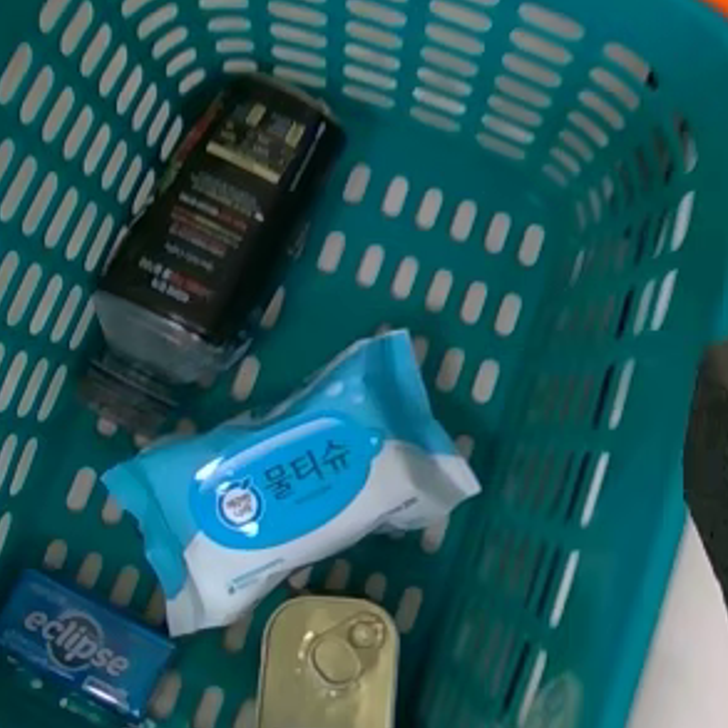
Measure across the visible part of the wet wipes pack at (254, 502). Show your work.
Physical size ~ 13.8 cm
Opposite edges: (147, 555), (430, 416)
Size in the image = sqrt((430 - 147)**2 + (555 - 416)**2) = 315 px
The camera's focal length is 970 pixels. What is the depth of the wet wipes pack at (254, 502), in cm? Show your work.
Depth = focal length * physical size / size in the image = 970 * 13.8 / 315 = 42.5 cm
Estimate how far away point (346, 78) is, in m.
0.460
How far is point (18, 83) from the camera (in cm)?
33.4
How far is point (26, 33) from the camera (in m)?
0.331
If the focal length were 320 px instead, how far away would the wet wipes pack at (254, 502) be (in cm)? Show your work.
Depth = focal length * physical size / size in the image = 320 * 13.8 / 315 = 14.0 cm
